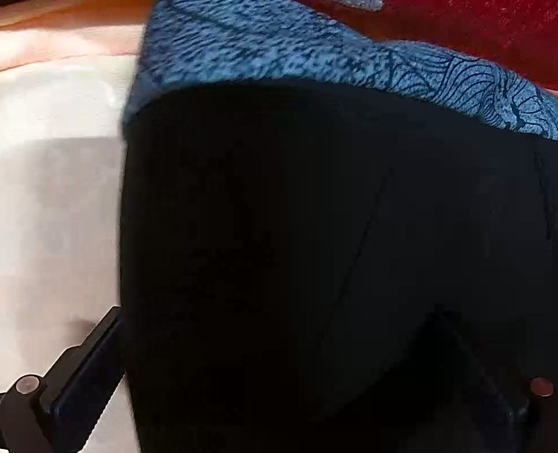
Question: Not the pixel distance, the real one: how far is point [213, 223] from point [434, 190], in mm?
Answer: 72

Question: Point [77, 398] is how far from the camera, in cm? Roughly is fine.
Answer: 7

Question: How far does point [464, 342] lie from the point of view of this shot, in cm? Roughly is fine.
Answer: 8

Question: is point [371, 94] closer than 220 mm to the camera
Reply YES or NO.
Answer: YES

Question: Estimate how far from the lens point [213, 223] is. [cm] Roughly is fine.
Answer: 9

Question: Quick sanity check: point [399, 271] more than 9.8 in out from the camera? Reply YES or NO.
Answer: NO

